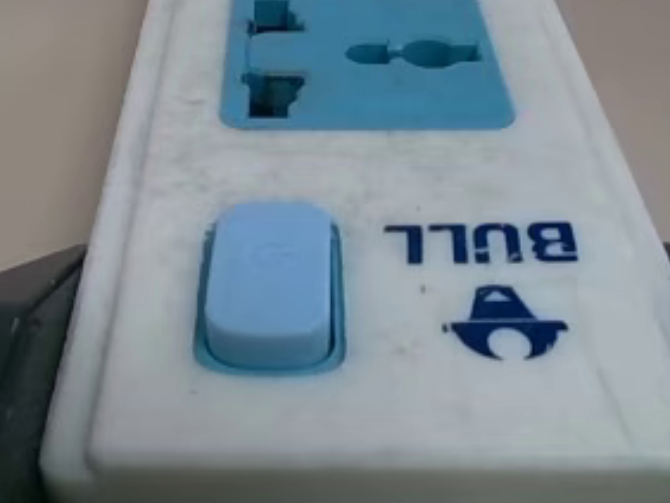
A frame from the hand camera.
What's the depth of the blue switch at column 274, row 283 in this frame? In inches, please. approx. 3.1 inches
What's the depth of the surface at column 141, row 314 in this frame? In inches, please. approx. 3.1 inches
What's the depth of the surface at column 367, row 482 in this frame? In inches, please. approx. 2.8 inches
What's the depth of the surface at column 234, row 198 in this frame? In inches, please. approx. 3.6 inches
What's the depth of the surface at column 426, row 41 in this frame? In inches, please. approx. 4.5 inches
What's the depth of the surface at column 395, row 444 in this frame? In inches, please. approx. 2.8 inches
